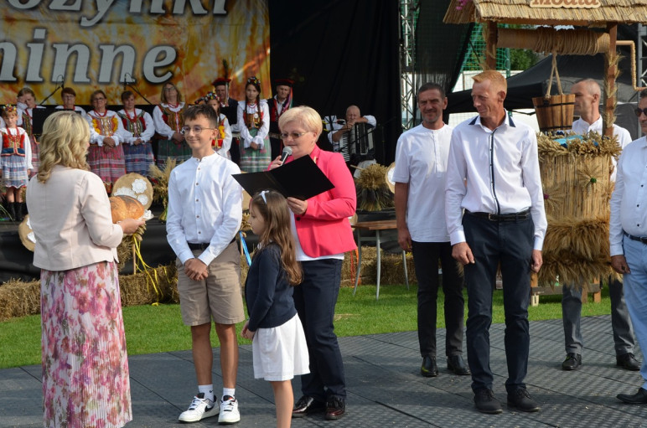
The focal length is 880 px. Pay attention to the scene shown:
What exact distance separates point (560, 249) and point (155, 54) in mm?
10089

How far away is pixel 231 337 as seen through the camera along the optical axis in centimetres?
458

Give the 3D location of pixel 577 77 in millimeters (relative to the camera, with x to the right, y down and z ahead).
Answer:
(3382, -1817, 11542)

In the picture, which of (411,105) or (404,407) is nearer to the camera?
(404,407)

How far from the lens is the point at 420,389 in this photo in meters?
5.09

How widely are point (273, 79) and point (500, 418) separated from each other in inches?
412

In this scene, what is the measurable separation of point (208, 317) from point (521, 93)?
792cm

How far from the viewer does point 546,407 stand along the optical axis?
465cm

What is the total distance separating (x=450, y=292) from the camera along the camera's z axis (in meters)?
5.39

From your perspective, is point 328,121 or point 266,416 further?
point 328,121

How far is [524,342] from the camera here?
4.61m

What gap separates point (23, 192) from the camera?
36.9 feet

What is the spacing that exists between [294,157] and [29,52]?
32.6 ft

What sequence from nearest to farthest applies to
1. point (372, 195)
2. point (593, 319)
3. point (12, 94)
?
point (593, 319) → point (372, 195) → point (12, 94)

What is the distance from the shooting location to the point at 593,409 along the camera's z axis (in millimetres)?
4595

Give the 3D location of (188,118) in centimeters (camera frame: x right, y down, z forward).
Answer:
(-69, -49, 453)

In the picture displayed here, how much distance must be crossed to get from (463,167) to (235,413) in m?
1.76

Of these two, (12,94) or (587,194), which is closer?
(587,194)

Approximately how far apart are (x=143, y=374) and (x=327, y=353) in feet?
5.44

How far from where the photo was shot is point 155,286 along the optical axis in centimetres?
912

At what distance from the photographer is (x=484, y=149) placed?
463 centimetres

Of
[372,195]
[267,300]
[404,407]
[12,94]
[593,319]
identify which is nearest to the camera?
[267,300]

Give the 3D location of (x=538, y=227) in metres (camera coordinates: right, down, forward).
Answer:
(1.15, 0.07, 4.65)
